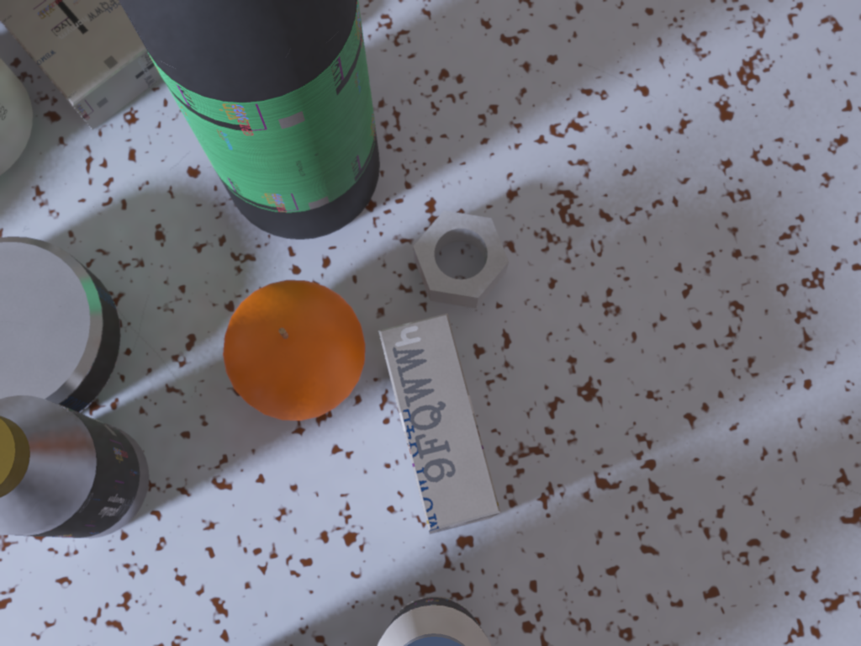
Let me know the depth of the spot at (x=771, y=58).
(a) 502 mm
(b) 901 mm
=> (a) 502 mm
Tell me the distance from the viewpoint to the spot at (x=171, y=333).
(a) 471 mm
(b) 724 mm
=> (a) 471 mm
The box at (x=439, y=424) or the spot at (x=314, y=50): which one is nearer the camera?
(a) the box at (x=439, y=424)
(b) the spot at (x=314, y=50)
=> (b) the spot at (x=314, y=50)
